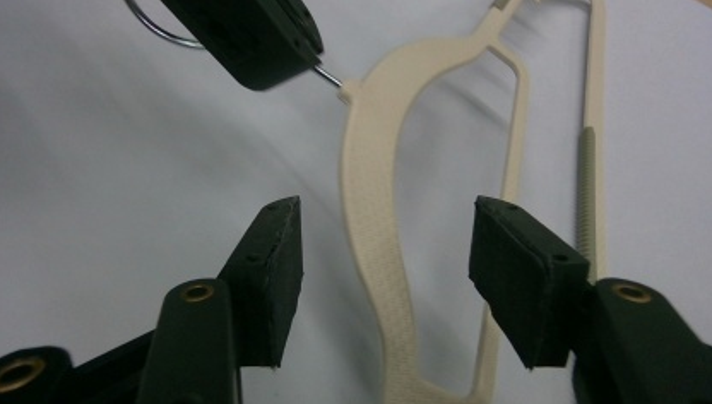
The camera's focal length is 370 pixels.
(1) Tell me: pixel <21, 115> or pixel <288, 225>, which is nearer the camera?
Solution: Pixel <288, 225>.
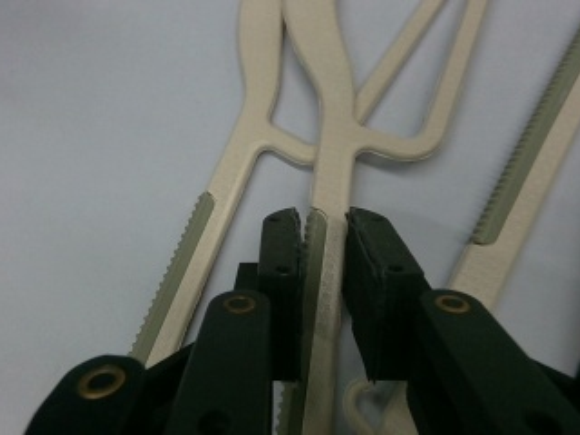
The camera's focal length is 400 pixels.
(2) Tell me: pixel <100, 245> or pixel <151, 359>, which is nearer the camera?
Solution: Pixel <151, 359>.
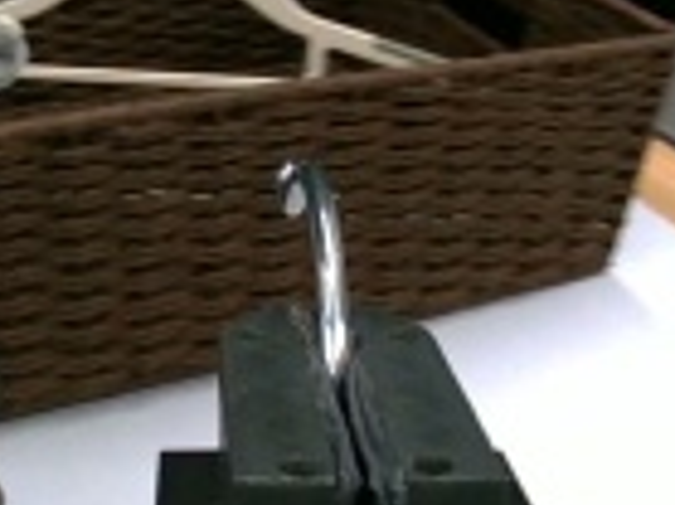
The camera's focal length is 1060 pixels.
(3) Tell me: pixel <488, 478> or pixel <152, 60>, which is nearer the camera?
Solution: Pixel <488, 478>.
